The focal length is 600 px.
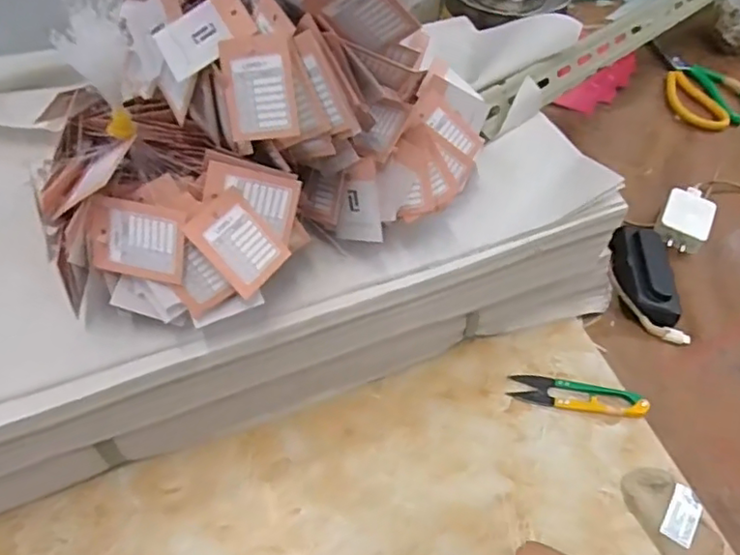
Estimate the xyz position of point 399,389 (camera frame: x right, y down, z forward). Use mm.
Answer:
(23, 86, 463)

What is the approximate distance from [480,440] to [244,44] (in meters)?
0.302

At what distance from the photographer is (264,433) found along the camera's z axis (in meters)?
0.439

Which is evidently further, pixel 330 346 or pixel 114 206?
pixel 330 346

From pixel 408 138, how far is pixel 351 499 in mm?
243

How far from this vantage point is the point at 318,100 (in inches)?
12.16

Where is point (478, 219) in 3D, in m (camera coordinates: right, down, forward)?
(0.076, -0.040, 0.417)

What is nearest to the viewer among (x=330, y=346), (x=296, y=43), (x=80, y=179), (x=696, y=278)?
(x=296, y=43)

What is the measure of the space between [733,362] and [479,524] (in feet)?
0.866

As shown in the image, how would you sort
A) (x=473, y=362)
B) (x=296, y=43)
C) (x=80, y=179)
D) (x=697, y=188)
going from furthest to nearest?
(x=697, y=188) > (x=473, y=362) > (x=80, y=179) > (x=296, y=43)

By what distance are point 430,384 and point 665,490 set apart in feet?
0.593

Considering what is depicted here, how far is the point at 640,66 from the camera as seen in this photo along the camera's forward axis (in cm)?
73.8

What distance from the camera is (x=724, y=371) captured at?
48.1 cm

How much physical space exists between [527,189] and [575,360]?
14.7cm

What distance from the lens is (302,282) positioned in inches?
15.15

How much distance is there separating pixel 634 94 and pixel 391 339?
48.6 cm

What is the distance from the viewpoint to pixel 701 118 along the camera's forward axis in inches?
27.06

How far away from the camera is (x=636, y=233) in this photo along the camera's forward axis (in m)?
0.548

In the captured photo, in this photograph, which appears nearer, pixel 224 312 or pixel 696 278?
pixel 224 312

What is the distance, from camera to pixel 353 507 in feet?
1.346

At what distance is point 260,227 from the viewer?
13.38 inches

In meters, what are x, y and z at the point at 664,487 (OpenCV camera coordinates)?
(0.207, 0.148, 0.412)
